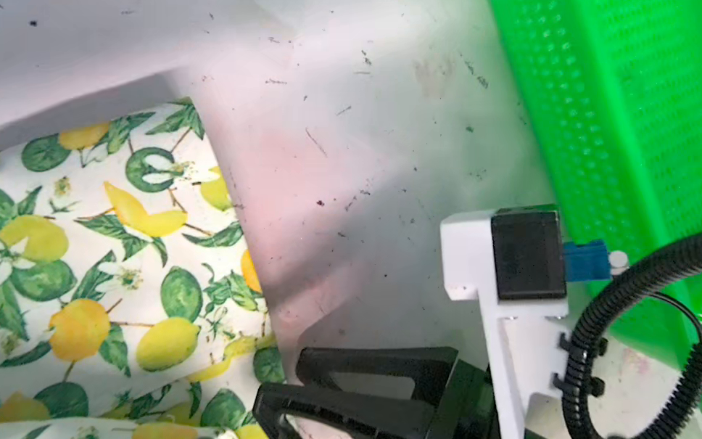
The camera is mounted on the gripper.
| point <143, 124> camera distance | 0.219 meters. |
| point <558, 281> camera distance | 0.153 meters. |
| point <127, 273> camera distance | 0.220 meters. |
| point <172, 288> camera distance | 0.226 meters. |
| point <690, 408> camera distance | 0.165 meters. |
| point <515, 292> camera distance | 0.157 meters. |
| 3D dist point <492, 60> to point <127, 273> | 0.235 meters. |
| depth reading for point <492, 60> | 0.306 meters. |
